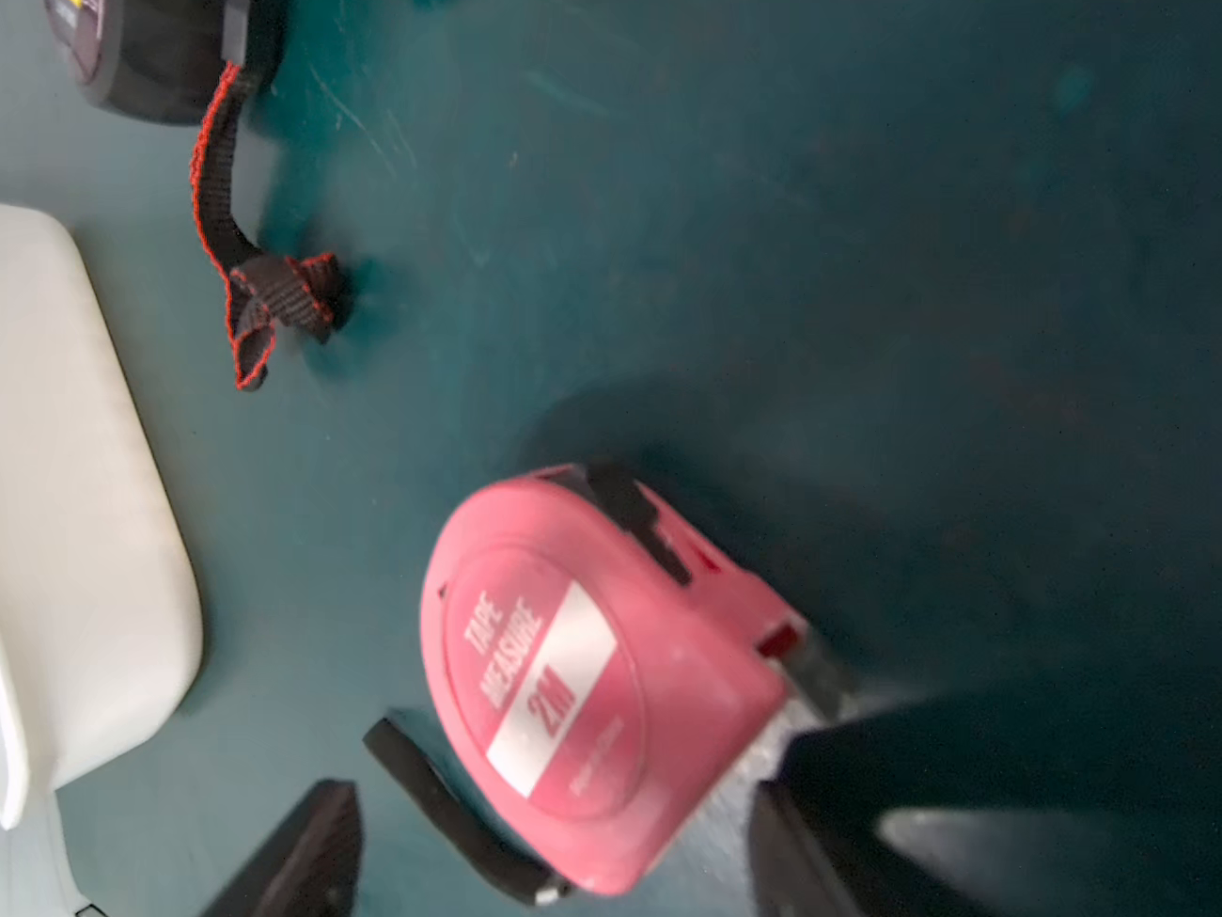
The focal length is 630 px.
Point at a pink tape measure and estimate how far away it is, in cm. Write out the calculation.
Location: (603, 639)
Endpoints: (467, 501), (712, 788)
Span in pixels = sqrt((712 - 467)**2 + (788 - 501)**2) = 377 px
True span ~ 5.0 cm
Distance from the camera = focal length * true span / span in pixels = 630 * 5.0 / 377 = 8.4 cm
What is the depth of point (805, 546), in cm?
9.4
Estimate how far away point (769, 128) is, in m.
0.090
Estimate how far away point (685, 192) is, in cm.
9.9
